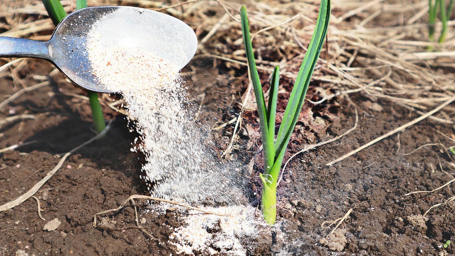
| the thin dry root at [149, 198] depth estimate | 19.9 cm |
